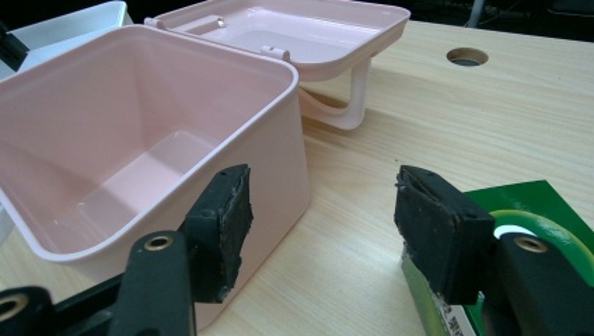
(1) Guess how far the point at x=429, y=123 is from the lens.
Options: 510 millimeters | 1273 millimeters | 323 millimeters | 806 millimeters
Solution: 323 millimeters
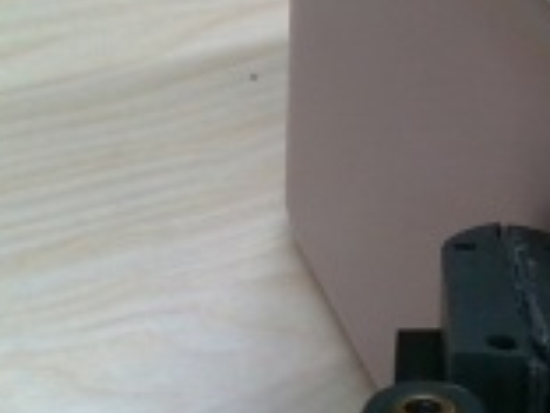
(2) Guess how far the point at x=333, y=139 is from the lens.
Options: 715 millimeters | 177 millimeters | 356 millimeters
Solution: 177 millimeters
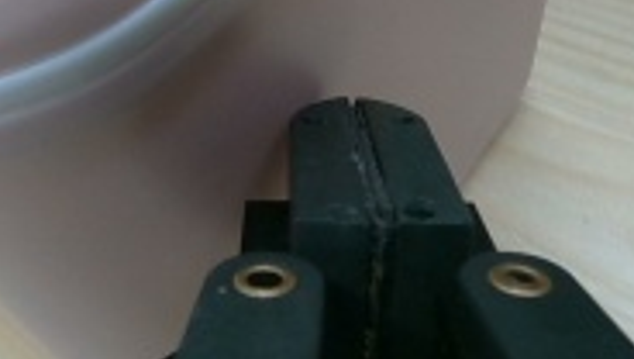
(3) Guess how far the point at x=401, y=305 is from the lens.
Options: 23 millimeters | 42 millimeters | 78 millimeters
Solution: 78 millimeters
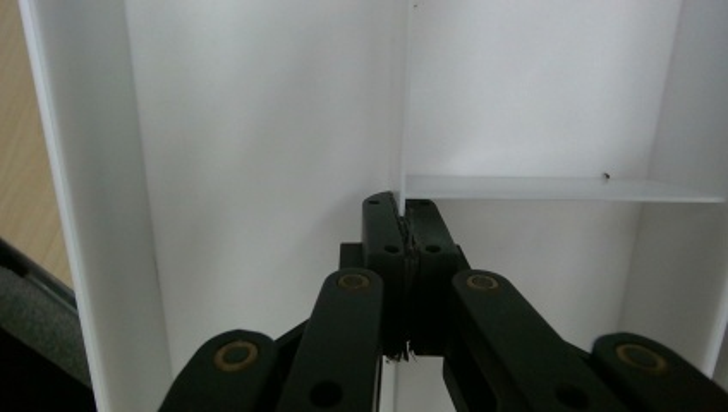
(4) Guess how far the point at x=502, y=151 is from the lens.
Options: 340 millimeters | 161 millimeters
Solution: 161 millimeters
